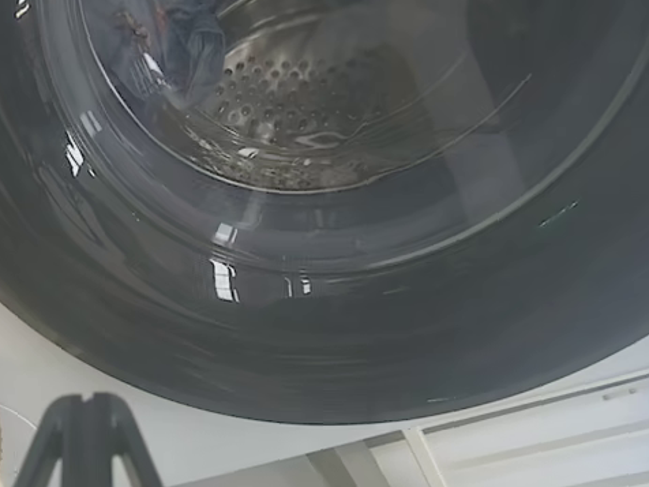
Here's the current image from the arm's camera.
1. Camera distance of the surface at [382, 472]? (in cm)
roughly 162.7 centimeters
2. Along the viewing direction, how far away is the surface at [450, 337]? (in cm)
roughly 39.9 centimeters
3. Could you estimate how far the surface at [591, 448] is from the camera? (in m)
roughly 1.540 meters
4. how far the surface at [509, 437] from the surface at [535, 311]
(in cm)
roughly 123.7 centimeters
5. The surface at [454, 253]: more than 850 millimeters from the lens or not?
no
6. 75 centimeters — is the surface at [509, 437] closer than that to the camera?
no
